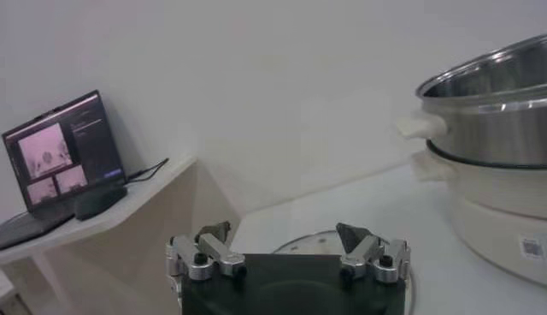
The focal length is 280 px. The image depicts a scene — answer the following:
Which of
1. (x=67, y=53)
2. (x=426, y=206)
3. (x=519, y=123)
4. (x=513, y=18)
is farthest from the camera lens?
(x=67, y=53)

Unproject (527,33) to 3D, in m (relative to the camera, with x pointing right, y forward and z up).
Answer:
(0.524, 0.578, 0.258)

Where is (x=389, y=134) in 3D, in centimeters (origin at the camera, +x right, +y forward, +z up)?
(27.8, 68.1, 5.8)

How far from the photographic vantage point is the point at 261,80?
68.4cm

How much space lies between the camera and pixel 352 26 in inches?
24.51

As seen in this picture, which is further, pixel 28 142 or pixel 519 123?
pixel 28 142

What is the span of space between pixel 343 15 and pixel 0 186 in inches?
44.20

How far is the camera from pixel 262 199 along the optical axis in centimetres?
77.7

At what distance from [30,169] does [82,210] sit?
47.3cm

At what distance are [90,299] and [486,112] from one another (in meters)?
1.205

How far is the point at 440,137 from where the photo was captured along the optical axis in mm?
332

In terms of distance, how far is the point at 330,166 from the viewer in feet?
2.375

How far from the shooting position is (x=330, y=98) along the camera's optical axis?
0.675 metres

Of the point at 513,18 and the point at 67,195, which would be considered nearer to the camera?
the point at 513,18

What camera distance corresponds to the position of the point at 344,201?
2.109 feet

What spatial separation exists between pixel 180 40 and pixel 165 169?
316mm

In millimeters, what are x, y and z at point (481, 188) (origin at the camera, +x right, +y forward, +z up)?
(228, 307, -33)

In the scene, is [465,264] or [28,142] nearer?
[465,264]

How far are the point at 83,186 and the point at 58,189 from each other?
0.090 metres

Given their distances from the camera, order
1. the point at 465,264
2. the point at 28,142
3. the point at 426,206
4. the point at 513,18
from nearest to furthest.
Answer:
the point at 465,264 → the point at 426,206 → the point at 513,18 → the point at 28,142

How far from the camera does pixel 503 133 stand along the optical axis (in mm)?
263

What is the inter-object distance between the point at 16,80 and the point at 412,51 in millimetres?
1036

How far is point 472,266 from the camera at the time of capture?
0.368m
